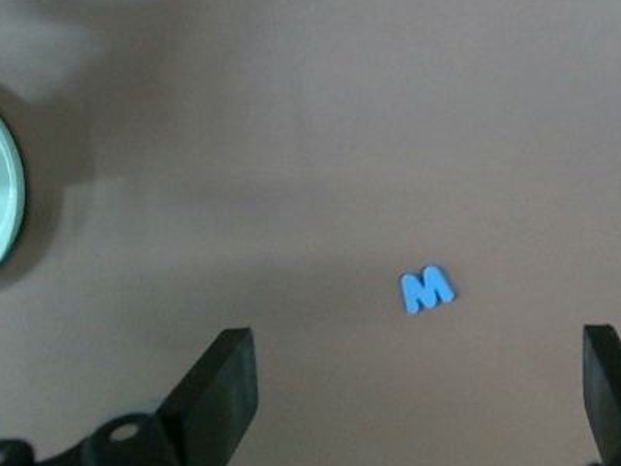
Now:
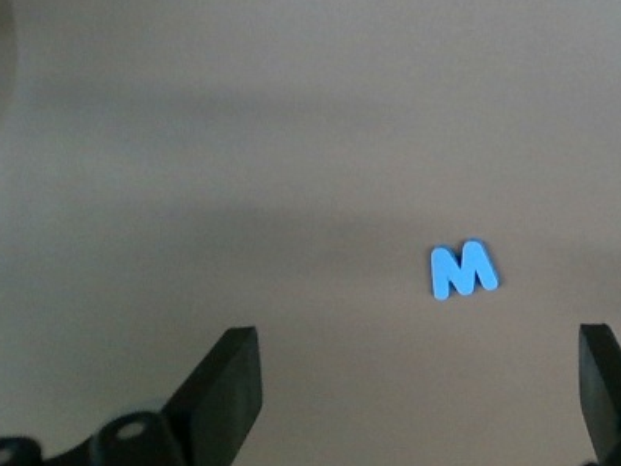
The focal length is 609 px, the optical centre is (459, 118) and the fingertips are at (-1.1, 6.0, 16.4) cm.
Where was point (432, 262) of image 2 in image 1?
[402, 286]
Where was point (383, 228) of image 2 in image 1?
[364, 265]
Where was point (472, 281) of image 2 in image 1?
[434, 297]
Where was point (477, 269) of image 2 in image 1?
[436, 287]
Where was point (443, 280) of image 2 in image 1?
[412, 298]
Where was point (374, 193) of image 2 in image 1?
[354, 240]
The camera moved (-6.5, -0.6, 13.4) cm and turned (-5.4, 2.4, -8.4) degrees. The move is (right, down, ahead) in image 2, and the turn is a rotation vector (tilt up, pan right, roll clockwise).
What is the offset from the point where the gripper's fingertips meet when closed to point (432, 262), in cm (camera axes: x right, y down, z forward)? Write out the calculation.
In image 1: (402, 286)
Lens distortion: small
Corrected for the turn = (402, 286) rotated by (5.4, -2.4, 8.4) degrees = (358, 215)
Disparity in x = 358 − 432 = -74 px
Pixels from centre = 358 − 459 = -101 px
Depth = (focal length × move right − pixels from centre × move ahead) / disparity = (609 × (-6.5) − (-101) × 13.4) / (-74) = (-3958.5 − (-1353.4)) / (-74) = -2605.1 / (-74) = 35.2 cm
Right of the camera = (x − centre x) × depth / focal length = (432 − 459) × 35.2 / 609 = -1.6 cm
Down from the camera = (y − centre y) × depth / focal length = (262 − 118) × 35.2 / 609 = 8.3 cm
Offset = (right, down, depth) − fingertips = (-1.6, 8.3, 35.2) − (-1.1, 6.0, 16.4) = (-0.5, 2.3, 18.8) cm
Between the fingers? no
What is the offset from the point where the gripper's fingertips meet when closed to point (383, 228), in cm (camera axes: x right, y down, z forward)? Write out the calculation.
In image 1: (364, 265)
Lens distortion: small
Corrected for the turn = (364, 265) rotated by (5.4, -2.4, 8.4) degrees = (323, 190)
Disparity in x = 323 − 383 = -60 px
Pixels from centre = 323 − 459 = -136 px
Depth = (focal length × move right − pixels from centre × move ahead) / disparity = (609 × (-6.5) − (-136) × 13.4) / (-60) = (-3958.5 − (-1822.4)) / (-60) = -2136.1 / (-60) = 35.6 cm
Right of the camera = (x − centre x) × depth / focal length = (383 − 459) × 35.6 / 609 = -4.4 cm
Down from the camera = (y − centre y) × depth / focal length = (228 − 118) × 35.6 / 609 = 6.4 cm
Offset = (right, down, depth) − fingertips = (-4.4, 6.4, 35.6) − (-1.1, 6.0, 16.4) = (-3.3, 0.4, 19.2) cm
Between the fingers? no
